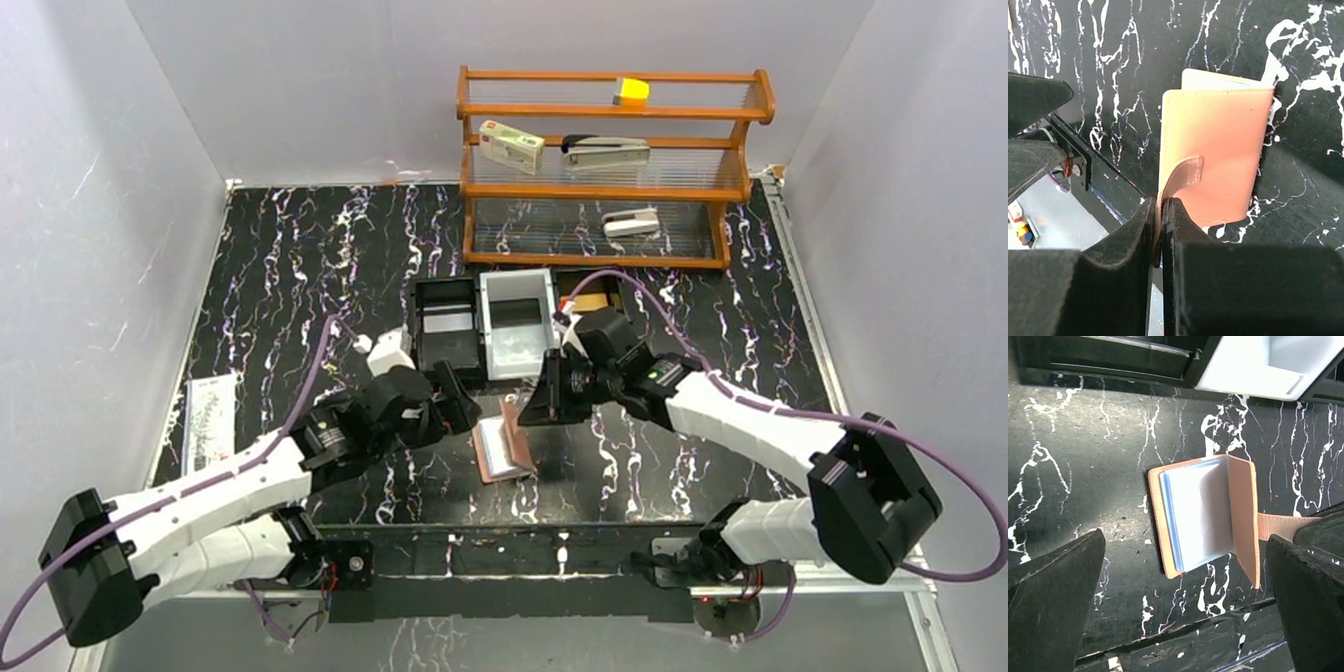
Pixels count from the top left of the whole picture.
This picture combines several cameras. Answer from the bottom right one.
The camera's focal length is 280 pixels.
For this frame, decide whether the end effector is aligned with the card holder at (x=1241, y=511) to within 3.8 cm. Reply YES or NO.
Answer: NO
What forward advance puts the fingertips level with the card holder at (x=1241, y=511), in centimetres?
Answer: 6.9 cm more.
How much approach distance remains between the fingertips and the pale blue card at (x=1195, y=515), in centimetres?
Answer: Roughly 7.5 cm.
